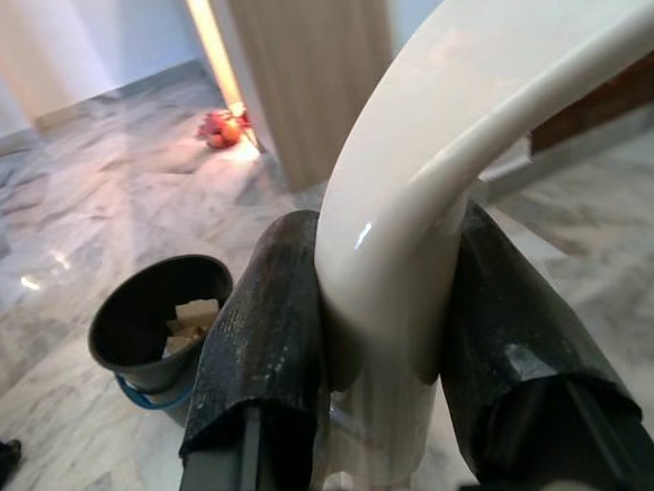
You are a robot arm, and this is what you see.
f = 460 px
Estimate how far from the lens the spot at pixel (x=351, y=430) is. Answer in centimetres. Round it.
9 centimetres or so.
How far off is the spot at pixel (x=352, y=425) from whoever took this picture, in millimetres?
Estimated at 84 millimetres.
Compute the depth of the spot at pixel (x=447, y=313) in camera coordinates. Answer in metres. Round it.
0.07 metres or so.
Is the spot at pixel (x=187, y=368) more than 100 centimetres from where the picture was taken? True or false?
false
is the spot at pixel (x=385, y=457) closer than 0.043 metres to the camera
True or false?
false
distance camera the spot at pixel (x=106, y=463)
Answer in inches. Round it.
That's 38 inches.
